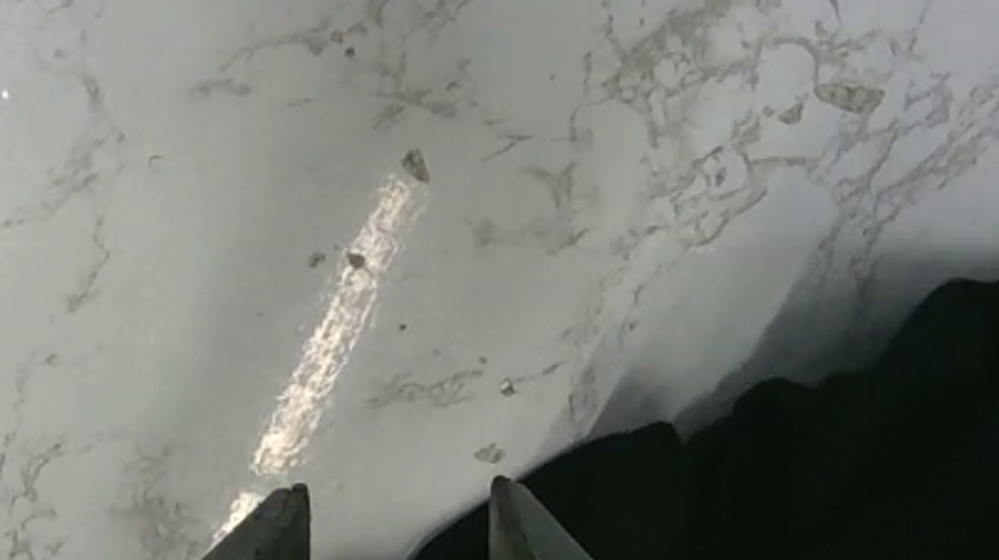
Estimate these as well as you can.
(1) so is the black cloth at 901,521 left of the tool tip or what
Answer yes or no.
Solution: No
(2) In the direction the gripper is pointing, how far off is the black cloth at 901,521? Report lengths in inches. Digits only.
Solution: 3.5
